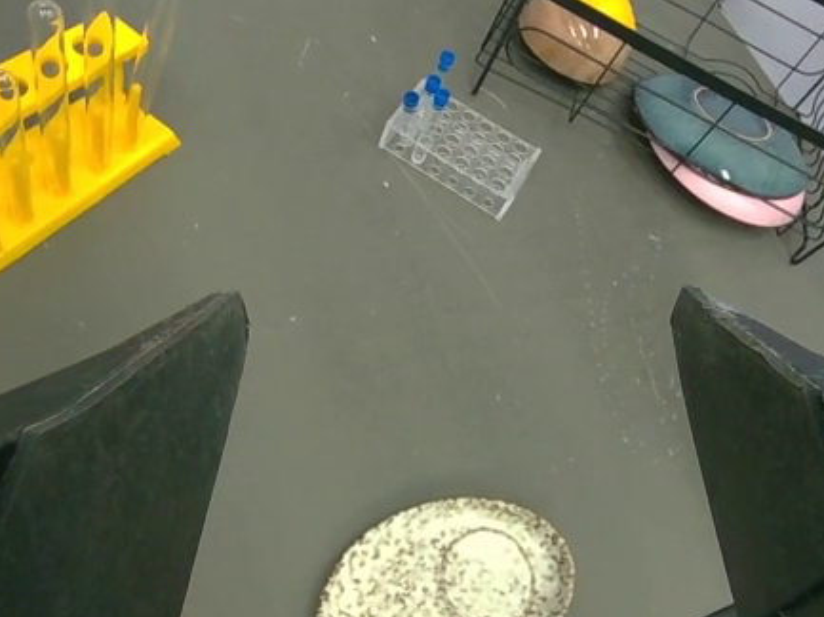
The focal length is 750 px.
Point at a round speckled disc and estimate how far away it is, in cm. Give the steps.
Location: (455, 583)
Edge pixels: (328, 583), (571, 583)
Size in the image = 571 - 328 = 243 px
True size ~ 16.6 cm
Depth = focal length * true size / size in the image = 750 * 16.6 / 243 = 51.2 cm
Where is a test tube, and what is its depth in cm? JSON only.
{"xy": [46, 67], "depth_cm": 50.9}
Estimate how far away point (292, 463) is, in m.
0.500
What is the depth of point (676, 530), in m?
0.566
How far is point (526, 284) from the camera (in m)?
0.653
